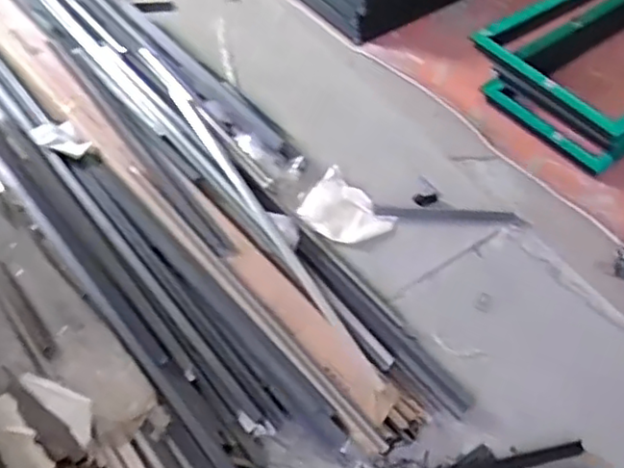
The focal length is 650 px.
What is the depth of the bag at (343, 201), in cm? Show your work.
Edge pixels: (326, 170), (392, 230)
Real span ~ 25.5 cm
Span in the image = sqrt((392 - 326)**2 + (230 - 170)**2) = 89 px
Distance = focal length * real span / span in the image = 650 * 25.5 / 89 = 186.2 cm
